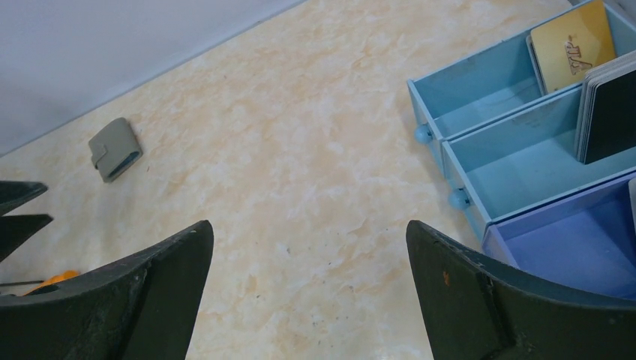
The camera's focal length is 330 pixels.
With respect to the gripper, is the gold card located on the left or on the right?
right
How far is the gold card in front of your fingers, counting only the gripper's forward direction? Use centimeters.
18.3
